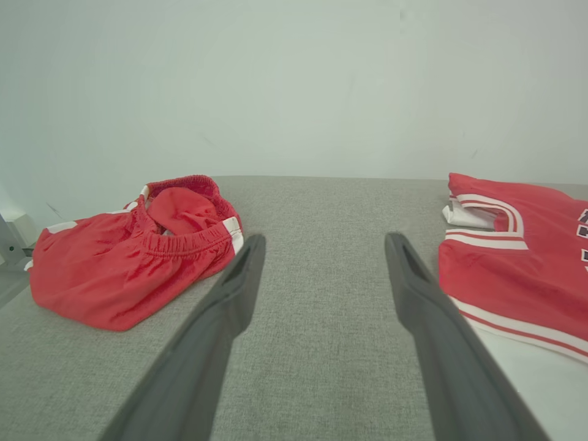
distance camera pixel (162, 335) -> Around 24 cm
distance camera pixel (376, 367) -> Around 20 cm
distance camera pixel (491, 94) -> Around 54 cm
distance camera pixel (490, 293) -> Around 22 cm
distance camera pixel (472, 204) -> Around 32 cm
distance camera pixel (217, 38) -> Around 58 cm
